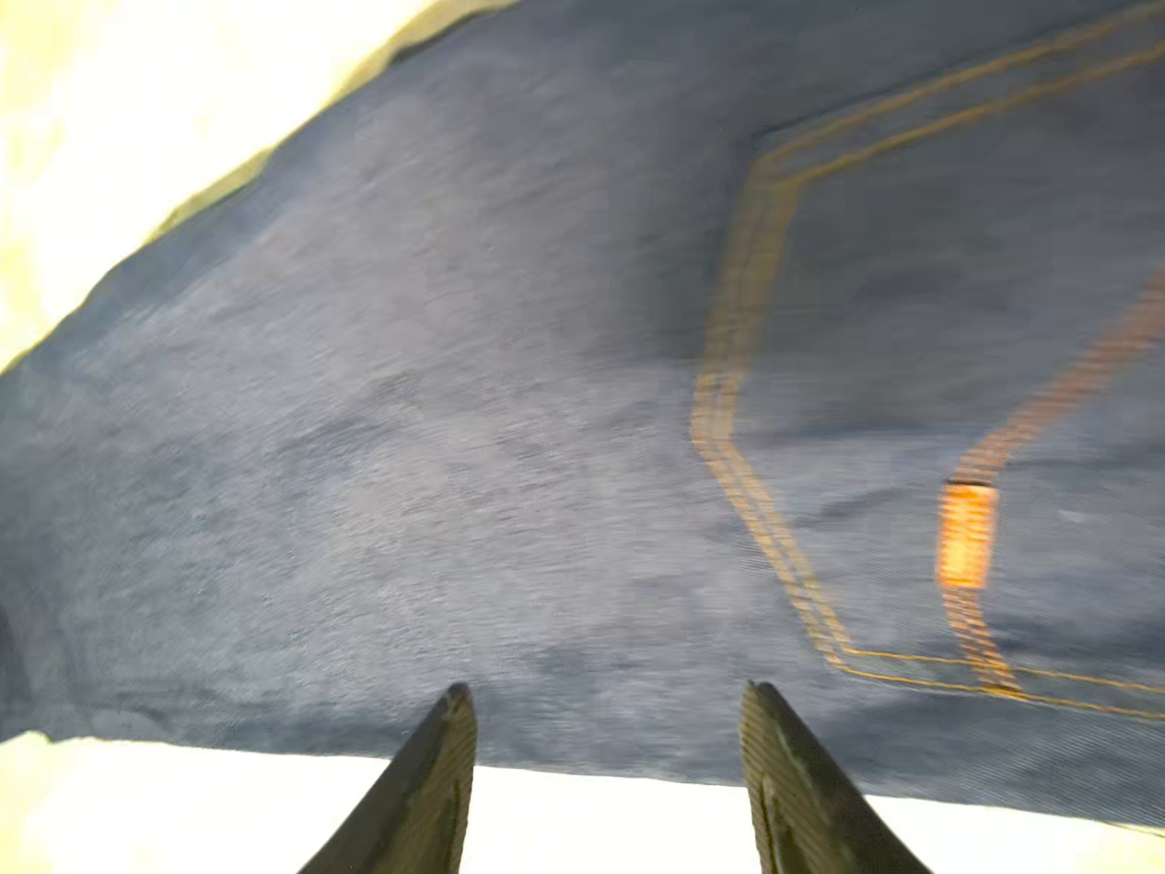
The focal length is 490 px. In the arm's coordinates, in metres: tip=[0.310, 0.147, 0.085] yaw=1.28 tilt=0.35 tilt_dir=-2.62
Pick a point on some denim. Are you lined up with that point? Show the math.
Denim: at (419, 415)
Going straight down, the gripper lands at: (657, 540)
Error right in the image ~ -0.090 m
Error up in the image ~ 0.036 m
Image right, in the arm's axes = (cos(yaw), sin(yaw)) = (cos(1.28), sin(1.28)) = (0.287, 0.958)
Image up, in the arm's axes = (-sin(yaw), cos(yaw)) = (-0.958, 0.287)
Move = error right * image right + error up * image up = -0.090 * (0.287, 0.958) + 0.036 * (-0.958, 0.287) = (-0.060, -0.076) m
New position = tip + move = (0.310, 0.147) + (-0.060, -0.076) = (0.250, 0.071) m
Distance to move = sqrt((-0.060)**2 + (-0.076)**2) = 0.097 m
Lined up (within 0.02 m)? 0.097 >= 0.02, so no
